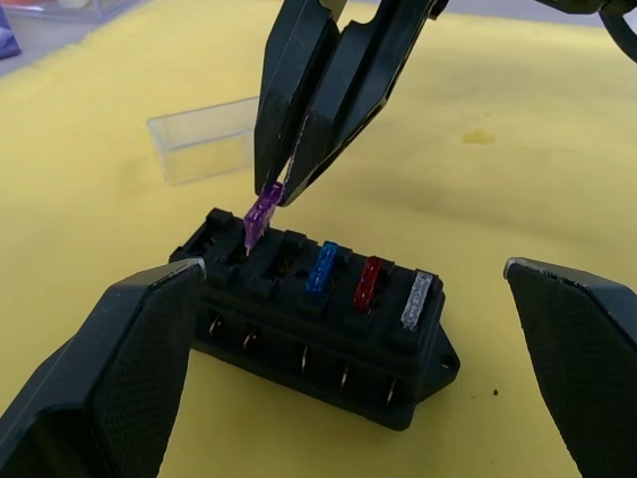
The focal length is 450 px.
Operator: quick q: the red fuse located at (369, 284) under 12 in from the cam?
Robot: Yes
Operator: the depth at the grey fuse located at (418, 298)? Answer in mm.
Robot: It's roughly 129 mm from the lens.
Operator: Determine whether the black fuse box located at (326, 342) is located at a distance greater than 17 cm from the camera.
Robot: No
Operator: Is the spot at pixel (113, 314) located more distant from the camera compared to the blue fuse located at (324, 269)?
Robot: No
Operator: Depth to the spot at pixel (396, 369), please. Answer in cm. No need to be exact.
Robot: It's 12 cm away.
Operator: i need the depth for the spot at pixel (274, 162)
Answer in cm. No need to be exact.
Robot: 12 cm.
